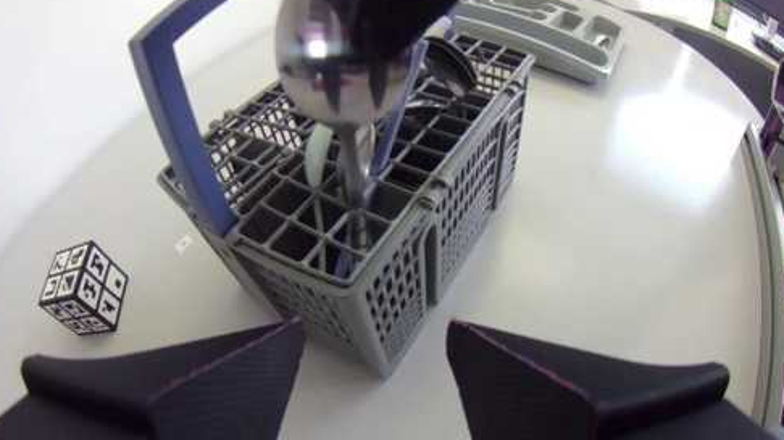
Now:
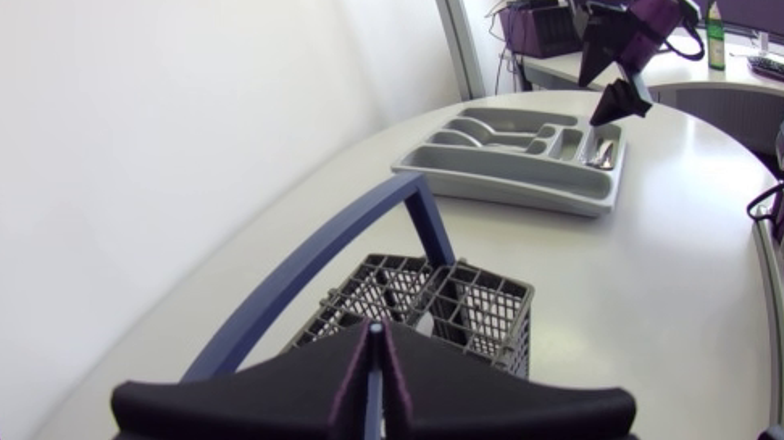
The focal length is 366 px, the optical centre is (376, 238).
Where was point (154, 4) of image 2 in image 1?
out of view
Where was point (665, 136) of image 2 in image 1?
[662, 50]
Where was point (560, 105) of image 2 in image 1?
out of view
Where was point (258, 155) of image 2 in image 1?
out of view
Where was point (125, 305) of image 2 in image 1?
[84, 132]
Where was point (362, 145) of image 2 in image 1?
hidden
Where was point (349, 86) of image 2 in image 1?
out of view
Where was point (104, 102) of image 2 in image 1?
out of view
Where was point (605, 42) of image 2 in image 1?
out of view
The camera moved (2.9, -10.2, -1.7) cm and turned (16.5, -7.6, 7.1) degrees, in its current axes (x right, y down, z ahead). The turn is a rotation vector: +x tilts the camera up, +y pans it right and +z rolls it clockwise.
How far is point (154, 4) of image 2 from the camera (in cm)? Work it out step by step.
Match in image 1: out of view, so can't triangulate
Depth by eye: about 49.4 cm
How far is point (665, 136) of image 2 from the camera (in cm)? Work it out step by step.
Match in image 1: (662, 50)
Lens distortion: too large to triangulate
Depth by eye: about 52.5 cm
